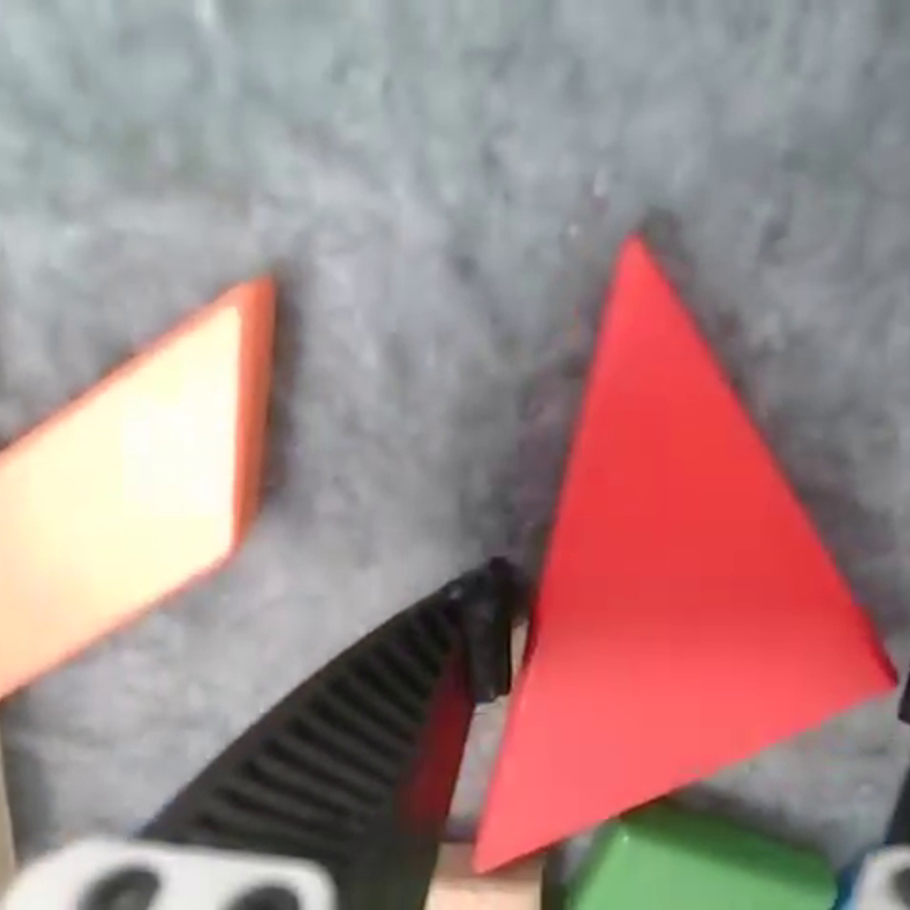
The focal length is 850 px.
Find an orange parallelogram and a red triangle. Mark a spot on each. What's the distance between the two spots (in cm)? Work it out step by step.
Orange parallelogram: pixel (114, 493), depth ≈ 10.3 cm
Red triangle: pixel (681, 550), depth ≈ 10.7 cm
Offset in the image plane ≈ 6.9 cm
Depth offset = 10.7 - 10.3 = 0.4 cm
Distance = sqrt(offset in the image plane^2 + depth offset^2) = sqrt(6.9^2 + 0.4^2) = 6.9 cm
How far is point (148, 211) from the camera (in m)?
0.098
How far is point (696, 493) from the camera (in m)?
0.104
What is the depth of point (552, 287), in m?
0.100
